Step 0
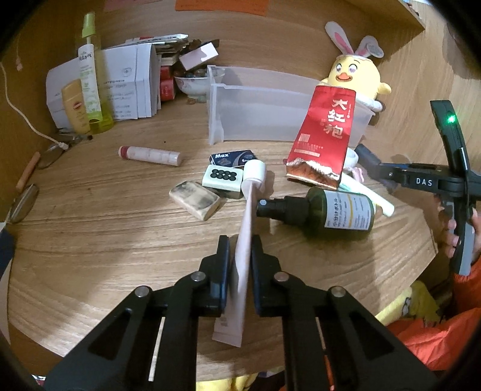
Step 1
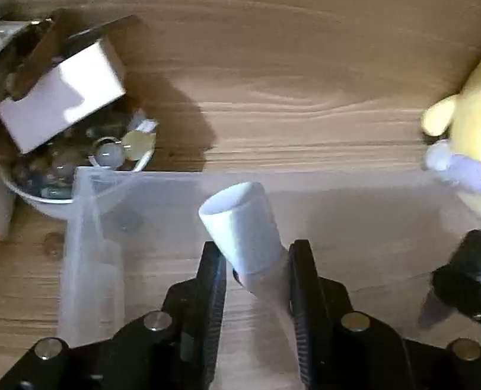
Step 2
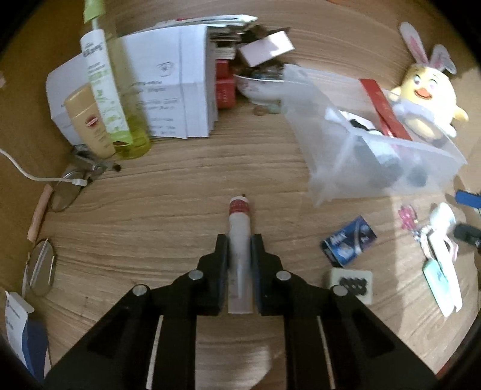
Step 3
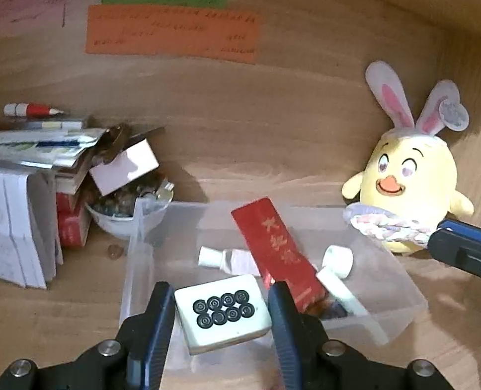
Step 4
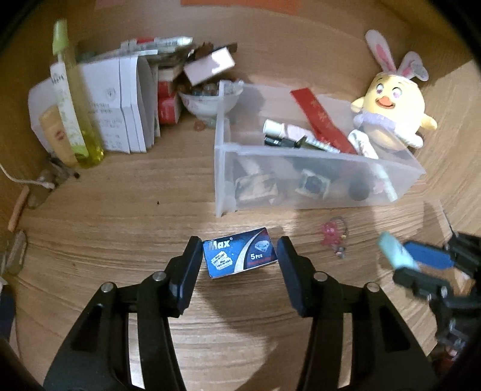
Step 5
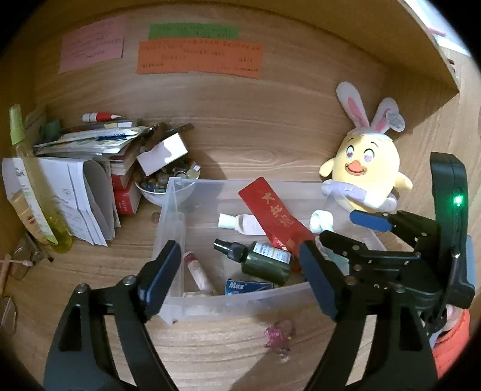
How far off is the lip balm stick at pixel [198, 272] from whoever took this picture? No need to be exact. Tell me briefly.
Close to 19 centimeters.
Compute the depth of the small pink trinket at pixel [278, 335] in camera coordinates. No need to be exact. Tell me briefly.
I'd estimate 15 centimeters.
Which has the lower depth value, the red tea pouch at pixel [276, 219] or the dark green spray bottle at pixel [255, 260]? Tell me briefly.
I'd say the dark green spray bottle.
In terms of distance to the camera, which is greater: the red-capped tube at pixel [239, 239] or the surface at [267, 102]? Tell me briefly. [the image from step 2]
Probably the surface at [267, 102].
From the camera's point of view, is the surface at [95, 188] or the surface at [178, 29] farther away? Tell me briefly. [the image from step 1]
The surface at [178, 29] lies farther out.
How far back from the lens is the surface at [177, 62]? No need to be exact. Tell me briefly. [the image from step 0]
Close to 28 centimeters.
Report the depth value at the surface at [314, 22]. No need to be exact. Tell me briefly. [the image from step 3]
Around 35 centimeters.
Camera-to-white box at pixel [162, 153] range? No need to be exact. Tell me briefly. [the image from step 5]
Maybe 24 centimeters.
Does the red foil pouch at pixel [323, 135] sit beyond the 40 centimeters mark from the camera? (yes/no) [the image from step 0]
No
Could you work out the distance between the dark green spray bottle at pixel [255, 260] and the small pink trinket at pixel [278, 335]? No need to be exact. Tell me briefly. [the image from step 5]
Close to 9 centimeters.
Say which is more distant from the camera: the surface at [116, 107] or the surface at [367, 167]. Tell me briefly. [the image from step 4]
The more distant is the surface at [116, 107].
